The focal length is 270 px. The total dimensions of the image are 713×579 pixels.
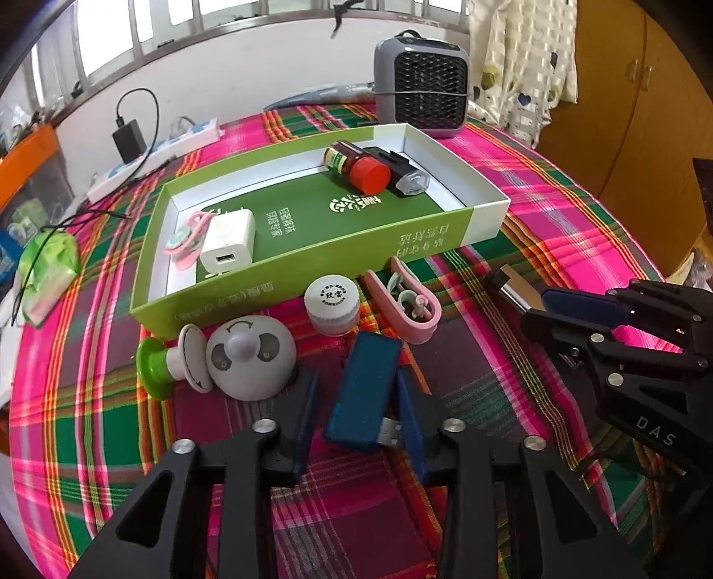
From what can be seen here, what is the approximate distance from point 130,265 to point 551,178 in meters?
0.457

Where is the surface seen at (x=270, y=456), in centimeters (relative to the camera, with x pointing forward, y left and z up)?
(7.0, 2.5, -4.5)

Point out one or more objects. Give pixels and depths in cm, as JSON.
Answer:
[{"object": "panda toy", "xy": [249, 356], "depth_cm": 11.2}, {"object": "red-capped bottle", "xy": [356, 167], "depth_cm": 18.8}, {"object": "power strip", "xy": [175, 145], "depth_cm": 29.4}, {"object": "white charger", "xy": [227, 243], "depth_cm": 15.0}, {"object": "pink clip", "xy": [186, 236], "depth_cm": 15.6}, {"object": "pink holder", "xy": [401, 303], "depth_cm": 14.0}]

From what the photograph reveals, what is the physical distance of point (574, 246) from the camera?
17.9 centimetres

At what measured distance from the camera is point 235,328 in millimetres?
117

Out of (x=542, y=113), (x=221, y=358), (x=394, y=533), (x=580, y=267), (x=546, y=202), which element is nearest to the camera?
(x=394, y=533)

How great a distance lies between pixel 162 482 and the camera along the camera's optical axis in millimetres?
49

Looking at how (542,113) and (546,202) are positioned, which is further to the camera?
(542,113)

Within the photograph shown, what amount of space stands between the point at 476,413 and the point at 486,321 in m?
0.053

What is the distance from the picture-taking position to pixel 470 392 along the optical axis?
0.393 feet

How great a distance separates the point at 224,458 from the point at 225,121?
637 mm

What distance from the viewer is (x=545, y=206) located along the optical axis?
0.209 metres

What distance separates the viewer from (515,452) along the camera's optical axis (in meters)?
0.064

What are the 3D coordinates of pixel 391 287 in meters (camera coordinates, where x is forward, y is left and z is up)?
(0.144, -0.019, 0.008)

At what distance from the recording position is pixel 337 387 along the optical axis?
4.88 inches

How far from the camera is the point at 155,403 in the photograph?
11.5 centimetres

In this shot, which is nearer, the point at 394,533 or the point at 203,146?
the point at 394,533

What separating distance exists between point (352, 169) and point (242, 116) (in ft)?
1.581
